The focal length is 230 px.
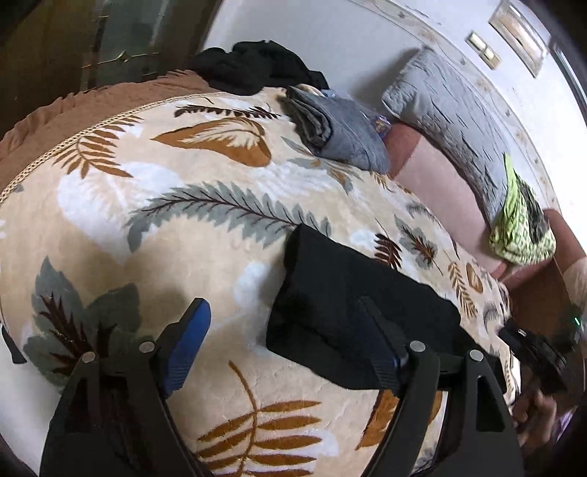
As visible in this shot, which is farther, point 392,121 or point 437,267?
point 392,121

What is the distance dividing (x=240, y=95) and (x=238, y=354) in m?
0.487

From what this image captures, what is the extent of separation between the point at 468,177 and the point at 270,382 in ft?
2.565

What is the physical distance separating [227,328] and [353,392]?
0.406 feet

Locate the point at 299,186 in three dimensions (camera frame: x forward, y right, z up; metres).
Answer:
(0.286, 0.023, 0.069)

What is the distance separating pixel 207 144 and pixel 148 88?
22.0 centimetres

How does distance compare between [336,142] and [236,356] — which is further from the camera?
[336,142]

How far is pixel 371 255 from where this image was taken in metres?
0.285

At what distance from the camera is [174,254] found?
16.0cm

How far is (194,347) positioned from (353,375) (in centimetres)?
13.6

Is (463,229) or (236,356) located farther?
(463,229)

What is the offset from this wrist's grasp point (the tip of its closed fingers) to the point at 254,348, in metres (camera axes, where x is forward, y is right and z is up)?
(0.019, -0.019, -0.044)

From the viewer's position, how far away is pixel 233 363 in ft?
0.450

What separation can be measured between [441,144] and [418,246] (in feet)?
1.273

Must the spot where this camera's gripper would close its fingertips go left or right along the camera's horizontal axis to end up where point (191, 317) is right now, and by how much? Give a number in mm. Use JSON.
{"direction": "left", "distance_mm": 40}

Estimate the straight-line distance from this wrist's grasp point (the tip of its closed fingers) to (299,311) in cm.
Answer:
3.7

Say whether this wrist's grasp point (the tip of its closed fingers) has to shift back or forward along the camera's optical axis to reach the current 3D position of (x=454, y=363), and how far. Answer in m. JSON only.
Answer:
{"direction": "back", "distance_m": 0.075}

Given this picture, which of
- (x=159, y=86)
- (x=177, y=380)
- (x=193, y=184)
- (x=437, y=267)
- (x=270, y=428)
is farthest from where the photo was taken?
(x=437, y=267)

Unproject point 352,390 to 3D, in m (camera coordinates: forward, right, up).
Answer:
(0.158, 0.061, -0.131)

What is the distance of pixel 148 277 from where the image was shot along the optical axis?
142 millimetres

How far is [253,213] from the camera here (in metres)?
0.226

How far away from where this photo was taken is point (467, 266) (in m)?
0.497

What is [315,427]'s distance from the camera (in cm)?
12.8

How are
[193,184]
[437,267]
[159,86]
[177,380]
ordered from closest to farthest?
[177,380]
[193,184]
[159,86]
[437,267]

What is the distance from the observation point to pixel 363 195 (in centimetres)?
37.5

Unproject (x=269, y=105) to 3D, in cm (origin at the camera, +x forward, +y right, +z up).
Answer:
(43.9, -2.7, 29.8)

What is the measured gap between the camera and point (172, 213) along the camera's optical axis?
177 mm
